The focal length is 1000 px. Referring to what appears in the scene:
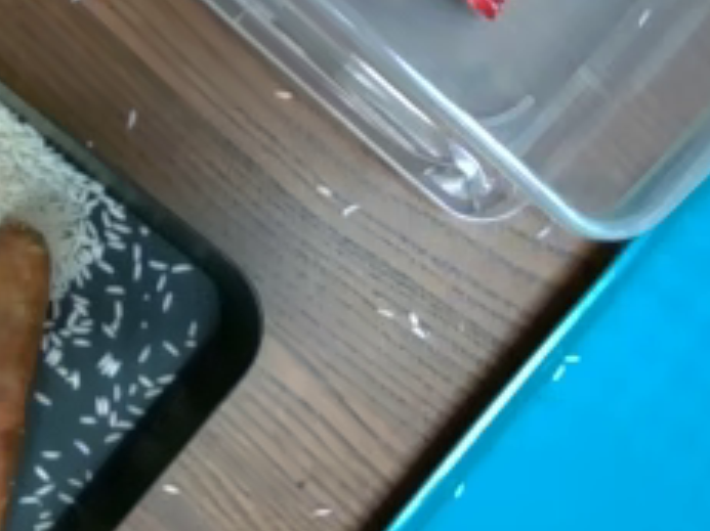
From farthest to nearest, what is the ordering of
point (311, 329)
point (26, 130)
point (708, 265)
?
point (708, 265) > point (311, 329) > point (26, 130)

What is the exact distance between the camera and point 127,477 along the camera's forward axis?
34.5 cm

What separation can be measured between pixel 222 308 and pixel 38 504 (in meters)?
0.096

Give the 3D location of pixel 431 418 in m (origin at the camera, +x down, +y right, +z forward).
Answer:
(0.056, 0.027, 0.373)

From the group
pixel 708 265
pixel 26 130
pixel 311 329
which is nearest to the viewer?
pixel 26 130

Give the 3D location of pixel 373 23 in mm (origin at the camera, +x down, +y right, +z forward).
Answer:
(-84, 5, 349)

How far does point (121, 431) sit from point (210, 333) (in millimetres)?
47

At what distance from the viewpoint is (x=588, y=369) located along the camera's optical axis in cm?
38.0

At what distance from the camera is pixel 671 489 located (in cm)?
39.3

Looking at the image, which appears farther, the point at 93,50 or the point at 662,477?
the point at 662,477

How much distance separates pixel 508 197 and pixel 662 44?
0.075 m

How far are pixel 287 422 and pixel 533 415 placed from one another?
9.1 cm

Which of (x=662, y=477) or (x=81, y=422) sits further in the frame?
(x=662, y=477)

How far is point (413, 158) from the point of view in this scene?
0.358 meters

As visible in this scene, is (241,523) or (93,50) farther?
(241,523)

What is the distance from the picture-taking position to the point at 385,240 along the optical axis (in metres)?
0.361

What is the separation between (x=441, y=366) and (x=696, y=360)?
0.096 m

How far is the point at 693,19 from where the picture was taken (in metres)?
0.367

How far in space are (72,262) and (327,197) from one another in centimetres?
9.2

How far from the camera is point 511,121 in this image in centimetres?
36.2

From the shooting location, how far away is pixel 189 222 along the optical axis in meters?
0.344

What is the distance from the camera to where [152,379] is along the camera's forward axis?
1.136ft

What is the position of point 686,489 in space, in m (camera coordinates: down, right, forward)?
(0.085, 0.123, 0.394)
